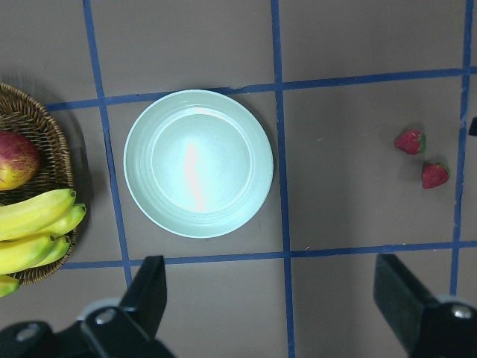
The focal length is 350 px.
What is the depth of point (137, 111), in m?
0.469
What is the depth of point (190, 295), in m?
0.524
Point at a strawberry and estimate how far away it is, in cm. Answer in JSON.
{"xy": [411, 142], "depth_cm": 44.0}
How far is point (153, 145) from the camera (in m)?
0.470
